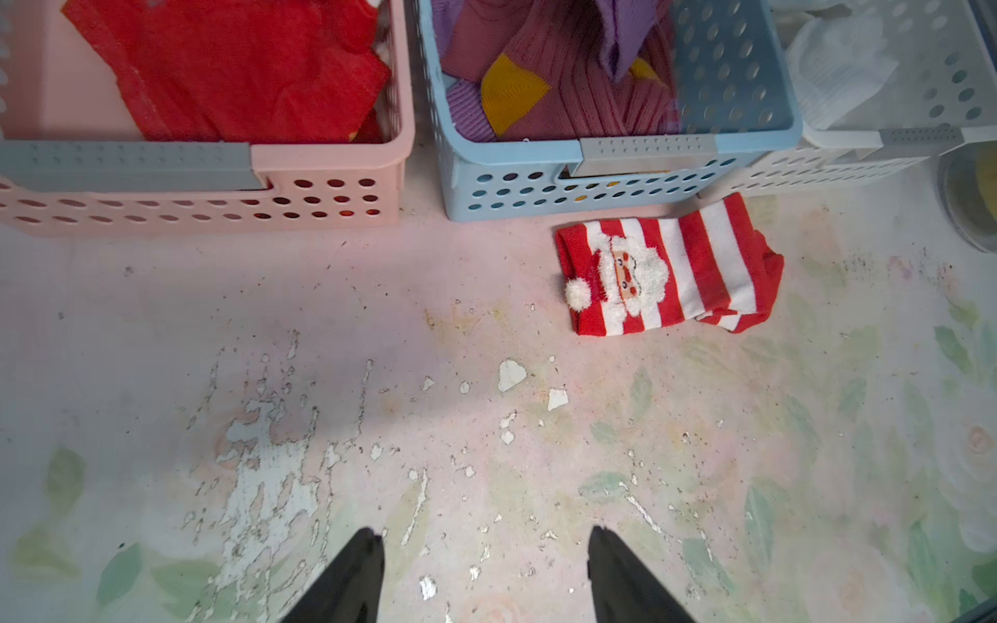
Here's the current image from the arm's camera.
Expressed in the hand's own frame, the displacement to the pink basket near column 302, row 193 is 93 millimeters left, 67 millimeters up and 124 millimeters forward.
The in-plane displacement between the gripper axis and the blue basket near column 714, row 150 amounts to 120 millimeters right and 85 millimeters up.
The left/right gap between the gripper fingers and the white basket near column 877, row 133 measures 242 millimeters right.
The gripper's remaining advance to be level with the white basket near column 877, row 133 is 183 millimeters.
The forward distance from the fingertips along the gripper's pointing direction to the blue basket near column 714, row 150 is 143 millimeters.
